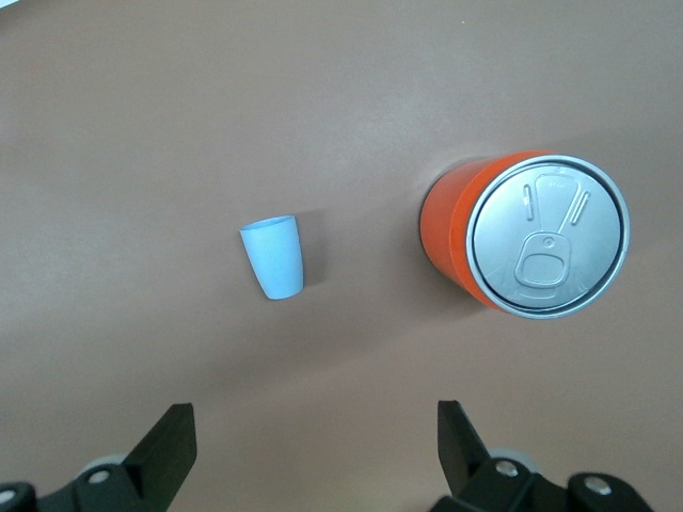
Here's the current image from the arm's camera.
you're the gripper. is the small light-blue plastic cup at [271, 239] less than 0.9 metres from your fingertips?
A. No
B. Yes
B
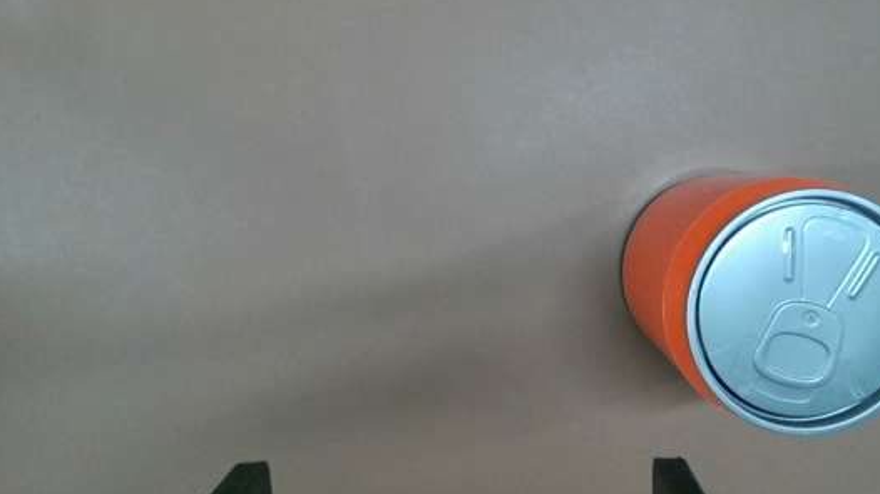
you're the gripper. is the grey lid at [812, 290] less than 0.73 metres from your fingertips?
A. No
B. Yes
B
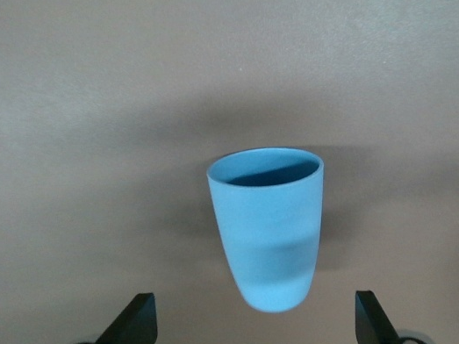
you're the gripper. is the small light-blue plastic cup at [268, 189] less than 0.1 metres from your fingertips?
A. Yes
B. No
A
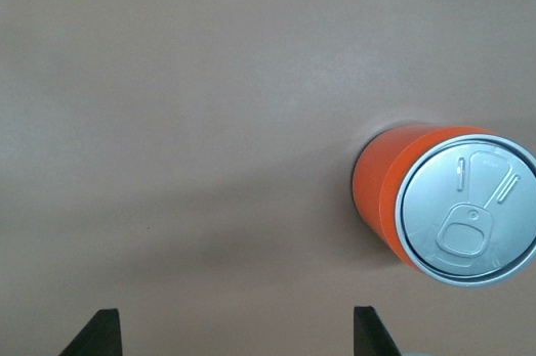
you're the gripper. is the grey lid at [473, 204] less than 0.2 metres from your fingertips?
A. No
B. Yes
A
